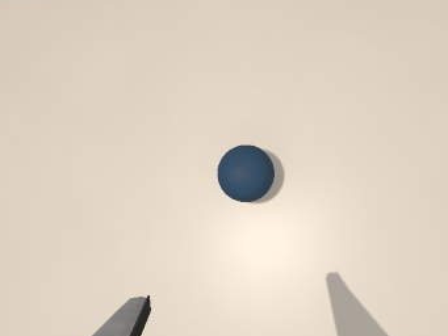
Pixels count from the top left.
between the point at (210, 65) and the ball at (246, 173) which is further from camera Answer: the point at (210, 65)
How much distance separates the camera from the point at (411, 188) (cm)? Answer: 31.5 cm
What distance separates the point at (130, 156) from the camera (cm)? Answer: 38.1 cm
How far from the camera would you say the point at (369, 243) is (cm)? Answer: 31.7 cm
